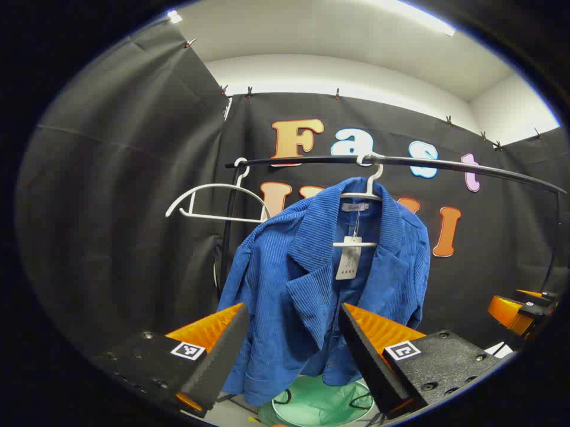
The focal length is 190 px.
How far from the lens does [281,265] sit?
0.263 m

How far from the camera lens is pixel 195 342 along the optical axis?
74mm

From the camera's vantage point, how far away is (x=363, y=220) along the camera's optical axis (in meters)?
0.322

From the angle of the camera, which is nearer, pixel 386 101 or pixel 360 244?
pixel 360 244

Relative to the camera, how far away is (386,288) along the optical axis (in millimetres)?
282

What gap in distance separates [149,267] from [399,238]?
2.640 ft

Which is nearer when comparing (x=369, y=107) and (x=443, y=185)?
(x=443, y=185)

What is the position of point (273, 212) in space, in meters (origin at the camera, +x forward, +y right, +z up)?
(0.877, -0.054, 0.008)

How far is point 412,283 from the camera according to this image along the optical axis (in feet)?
0.949

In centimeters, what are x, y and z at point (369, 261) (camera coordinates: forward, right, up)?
(32.7, 16.1, -10.5)

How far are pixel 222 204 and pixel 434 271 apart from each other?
1.172m

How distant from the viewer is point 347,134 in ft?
2.749

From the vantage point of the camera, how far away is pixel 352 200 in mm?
318

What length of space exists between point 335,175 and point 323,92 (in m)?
0.663

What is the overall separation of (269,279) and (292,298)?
0.153ft

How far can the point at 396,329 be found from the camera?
0.082 meters

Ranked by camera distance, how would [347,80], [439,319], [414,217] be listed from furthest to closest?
[347,80] → [439,319] → [414,217]

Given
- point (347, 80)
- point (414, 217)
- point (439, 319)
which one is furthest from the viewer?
point (347, 80)

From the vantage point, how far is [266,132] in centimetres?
92.4

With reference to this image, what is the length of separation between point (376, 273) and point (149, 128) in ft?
2.749

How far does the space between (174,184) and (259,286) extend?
671 mm

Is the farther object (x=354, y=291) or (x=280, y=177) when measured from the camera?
(x=280, y=177)

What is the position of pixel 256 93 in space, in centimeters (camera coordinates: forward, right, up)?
(98.1, -19.9, 87.0)
